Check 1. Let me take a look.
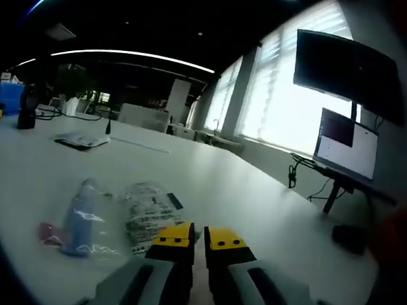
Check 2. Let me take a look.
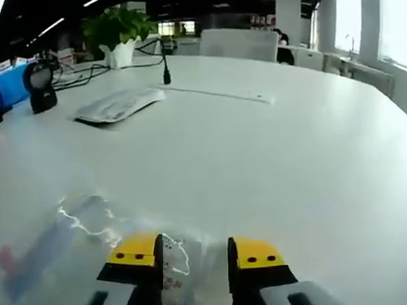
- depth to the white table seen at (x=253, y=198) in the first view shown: 30.3 centimeters.
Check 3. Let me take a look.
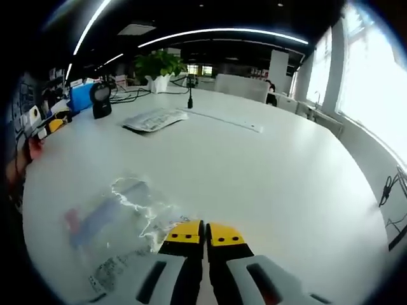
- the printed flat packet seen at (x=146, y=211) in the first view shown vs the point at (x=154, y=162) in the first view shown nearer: The printed flat packet seen at (x=146, y=211) in the first view shown.
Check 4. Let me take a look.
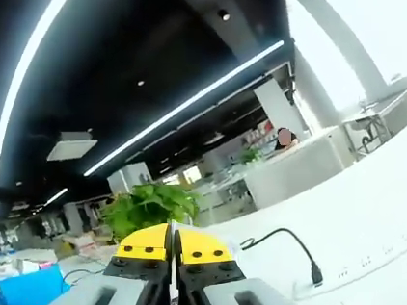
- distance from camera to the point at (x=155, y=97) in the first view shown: 482.1 centimeters.
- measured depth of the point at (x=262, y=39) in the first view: 192.6 centimeters.
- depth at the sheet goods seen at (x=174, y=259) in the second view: 11.4 centimeters.
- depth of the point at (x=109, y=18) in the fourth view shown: 166.7 centimeters.
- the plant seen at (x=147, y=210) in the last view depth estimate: 64.1 centimeters.
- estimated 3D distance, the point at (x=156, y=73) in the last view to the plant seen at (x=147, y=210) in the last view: 272.0 centimeters.
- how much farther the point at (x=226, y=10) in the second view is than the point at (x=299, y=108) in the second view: 382.2 centimeters.
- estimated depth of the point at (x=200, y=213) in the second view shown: 15.0 centimeters.
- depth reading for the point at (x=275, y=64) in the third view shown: 354.2 centimeters.
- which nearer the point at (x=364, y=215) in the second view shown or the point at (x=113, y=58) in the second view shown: The point at (x=364, y=215) in the second view shown.
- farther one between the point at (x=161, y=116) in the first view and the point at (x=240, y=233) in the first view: The point at (x=161, y=116) in the first view.
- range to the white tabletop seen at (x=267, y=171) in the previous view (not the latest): 20.9 centimeters.
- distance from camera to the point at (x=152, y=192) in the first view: 19.6 centimeters.
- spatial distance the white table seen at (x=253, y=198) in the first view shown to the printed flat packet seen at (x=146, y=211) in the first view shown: 23.7 centimeters.
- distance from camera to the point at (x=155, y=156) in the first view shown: 39.5 centimeters.
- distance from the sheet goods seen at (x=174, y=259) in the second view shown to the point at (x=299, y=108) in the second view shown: 33.6 centimeters.
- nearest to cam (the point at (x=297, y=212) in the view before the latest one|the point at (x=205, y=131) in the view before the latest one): The point at (x=297, y=212) in the view before the latest one.
